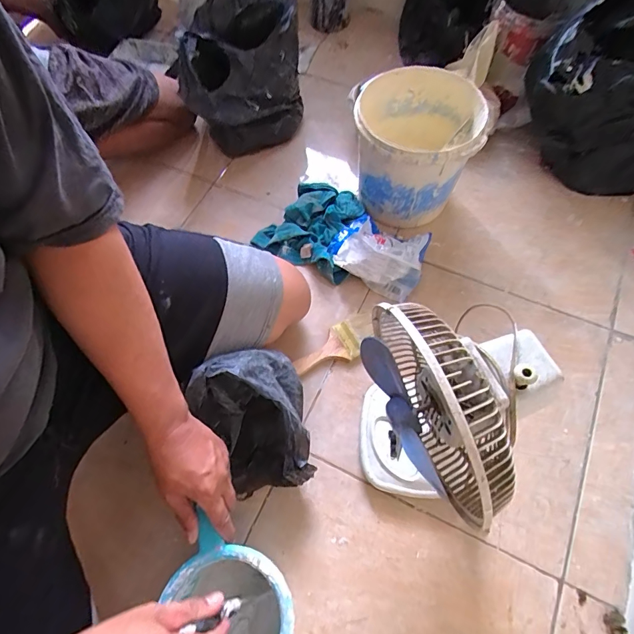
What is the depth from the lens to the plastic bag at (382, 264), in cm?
68.6
